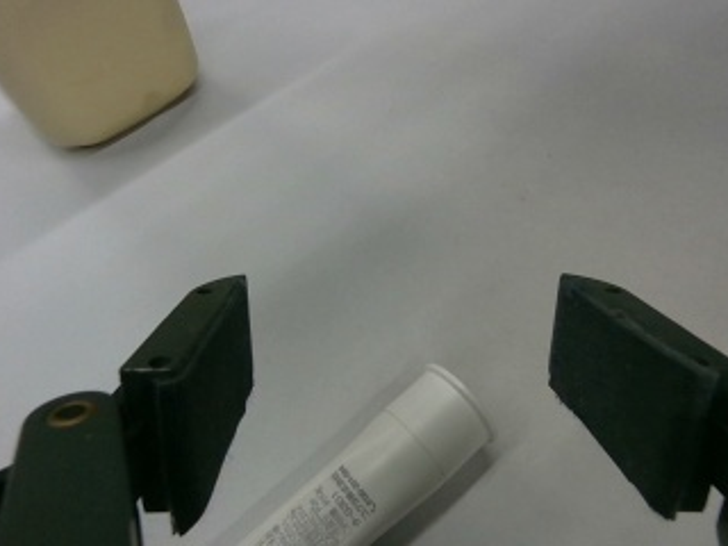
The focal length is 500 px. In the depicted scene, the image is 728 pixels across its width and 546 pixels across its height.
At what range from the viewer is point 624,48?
24.5cm

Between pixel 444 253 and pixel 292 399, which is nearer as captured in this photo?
pixel 292 399

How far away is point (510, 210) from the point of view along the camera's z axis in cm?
19.1

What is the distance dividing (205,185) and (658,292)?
0.180 metres

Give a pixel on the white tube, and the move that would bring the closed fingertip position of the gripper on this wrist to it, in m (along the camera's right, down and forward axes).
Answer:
(362, 478), offset (-0.009, 0.042, 0.006)

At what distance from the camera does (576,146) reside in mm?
208

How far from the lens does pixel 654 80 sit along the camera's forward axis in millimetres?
229

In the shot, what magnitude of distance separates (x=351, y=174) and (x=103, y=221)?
10.6 centimetres

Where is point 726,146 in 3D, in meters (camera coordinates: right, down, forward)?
(0.149, -0.052, 0.201)

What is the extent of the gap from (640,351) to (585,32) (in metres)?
0.237

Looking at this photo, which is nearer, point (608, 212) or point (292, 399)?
point (292, 399)

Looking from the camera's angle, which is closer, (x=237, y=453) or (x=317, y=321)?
(x=237, y=453)

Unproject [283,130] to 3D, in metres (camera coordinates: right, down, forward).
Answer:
(-0.038, -0.066, 0.231)

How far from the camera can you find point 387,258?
18.3cm

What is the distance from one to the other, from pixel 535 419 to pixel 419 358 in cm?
3.9

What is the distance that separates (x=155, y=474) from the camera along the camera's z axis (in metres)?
0.067

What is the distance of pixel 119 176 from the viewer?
22.3 cm

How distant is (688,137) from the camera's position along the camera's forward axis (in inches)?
8.12
